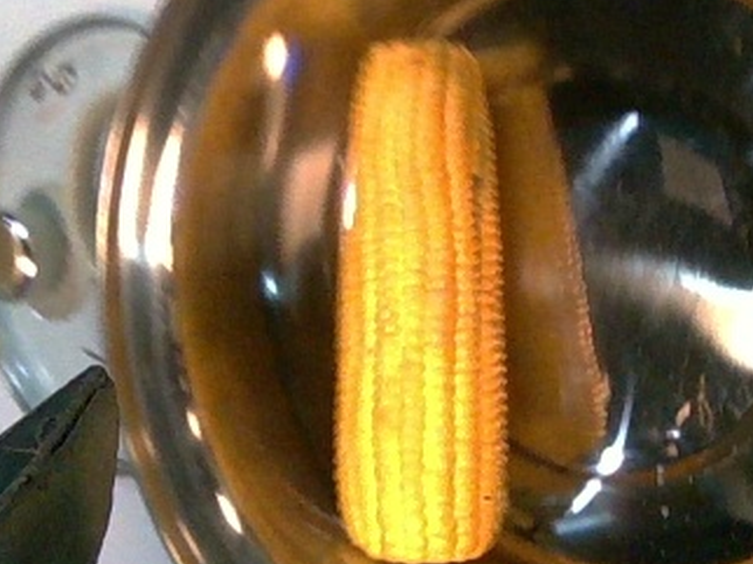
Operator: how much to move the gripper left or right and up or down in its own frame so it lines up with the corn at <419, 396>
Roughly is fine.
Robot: left: 1 cm / down: 11 cm
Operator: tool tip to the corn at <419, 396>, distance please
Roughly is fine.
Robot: 17 cm
